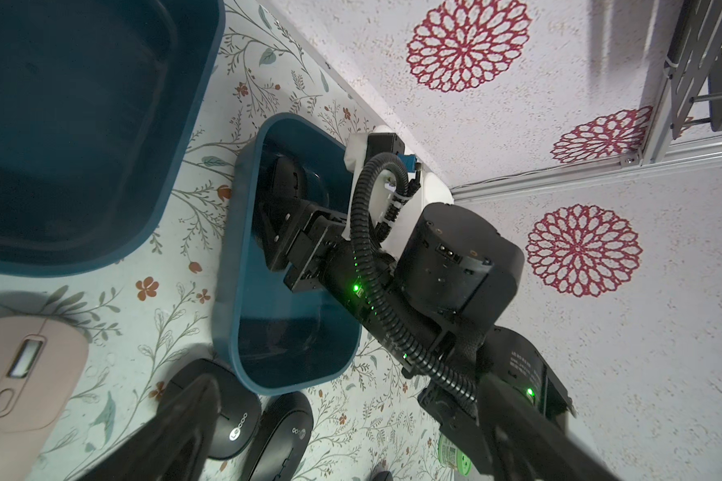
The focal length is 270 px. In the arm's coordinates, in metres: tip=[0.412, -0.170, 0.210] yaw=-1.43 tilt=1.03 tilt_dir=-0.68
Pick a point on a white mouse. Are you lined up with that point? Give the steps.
White mouse: at (31, 350)
Going straight down, the gripper lands at: (157, 325)
Gap right in the picture ≈ -0.070 m
Gap up in the picture ≈ -0.002 m
Picture right, in the arm's axes = (cos(yaw), sin(yaw)) = (cos(-1.43), sin(-1.43)) = (0.140, -0.990)
Picture up, in the arm's axes = (-sin(yaw), cos(yaw)) = (0.990, 0.140)
Move = gap right · picture right + gap up · picture up = -0.070 · (0.140, -0.990) + (-0.002) · (0.990, 0.140) = (-0.012, 0.069) m
New position = tip + move = (0.412, -0.170) + (-0.012, 0.069) = (0.400, -0.101) m
Length of the move = √((-0.012)² + 0.069²) = 0.070 m
Lined up (within 0.02 m)? 0.070 ≥ 0.02, so no
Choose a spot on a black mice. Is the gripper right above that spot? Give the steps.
Black mice: at (241, 406)
Going straight down, the gripper lands at: (157, 325)
Gap right in the picture ≈ -0.031 m (measured parallel to the ground, though from here the point appears right of the landing spot)
Gap up in the picture ≈ -0.001 m
Picture right, in the arm's axes = (cos(yaw), sin(yaw)) = (cos(-1.43), sin(-1.43)) = (0.140, -0.990)
Picture up, in the arm's axes = (-sin(yaw), cos(yaw)) = (0.990, 0.140)
Move = gap right · picture right + gap up · picture up = -0.031 · (0.140, -0.990) + (-0.001) · (0.990, 0.140) = (-0.005, 0.031) m
New position = tip + move = (0.412, -0.170) + (-0.005, 0.031) = (0.407, -0.139) m
Length of the move = √((-0.005)² + 0.031²) = 0.031 m
Lined up (within 0.02 m)? 0.031 ≥ 0.02, so no
